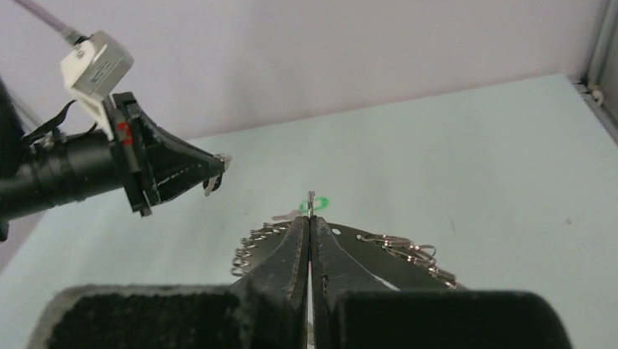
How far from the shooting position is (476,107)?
2.093 ft

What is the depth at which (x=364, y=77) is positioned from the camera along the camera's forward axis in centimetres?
69.4

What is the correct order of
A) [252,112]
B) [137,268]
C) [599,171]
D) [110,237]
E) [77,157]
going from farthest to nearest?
[252,112], [110,237], [137,268], [599,171], [77,157]

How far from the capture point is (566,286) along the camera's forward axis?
395mm

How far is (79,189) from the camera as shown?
299 mm

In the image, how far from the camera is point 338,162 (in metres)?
0.646

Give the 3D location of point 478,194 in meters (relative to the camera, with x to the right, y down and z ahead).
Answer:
(0.244, 0.029, 0.512)

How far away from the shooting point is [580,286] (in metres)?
0.390

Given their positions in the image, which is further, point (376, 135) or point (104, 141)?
point (376, 135)

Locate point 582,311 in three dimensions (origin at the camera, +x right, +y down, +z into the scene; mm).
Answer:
(293, 146, 374)

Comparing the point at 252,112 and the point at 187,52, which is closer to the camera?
the point at 187,52

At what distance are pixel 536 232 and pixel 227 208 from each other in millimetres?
478

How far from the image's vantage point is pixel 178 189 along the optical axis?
364 millimetres

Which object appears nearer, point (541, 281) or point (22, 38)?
point (541, 281)

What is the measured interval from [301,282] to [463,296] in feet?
0.164

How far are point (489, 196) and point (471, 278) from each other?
133 mm

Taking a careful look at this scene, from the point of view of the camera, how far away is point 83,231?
71.7 cm

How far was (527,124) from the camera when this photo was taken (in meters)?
0.577

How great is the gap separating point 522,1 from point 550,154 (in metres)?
0.251

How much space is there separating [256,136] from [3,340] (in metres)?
0.559

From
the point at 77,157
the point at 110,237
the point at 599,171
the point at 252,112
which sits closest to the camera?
the point at 77,157

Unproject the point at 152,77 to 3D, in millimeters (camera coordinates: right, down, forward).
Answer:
(-322, -200, 740)

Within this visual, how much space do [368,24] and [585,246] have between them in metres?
0.459
